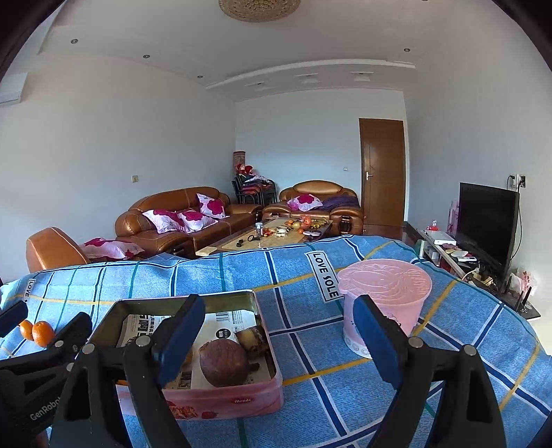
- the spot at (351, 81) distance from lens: 3.2 metres
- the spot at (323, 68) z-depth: 2.8 metres
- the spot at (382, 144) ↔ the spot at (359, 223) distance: 1.8 metres
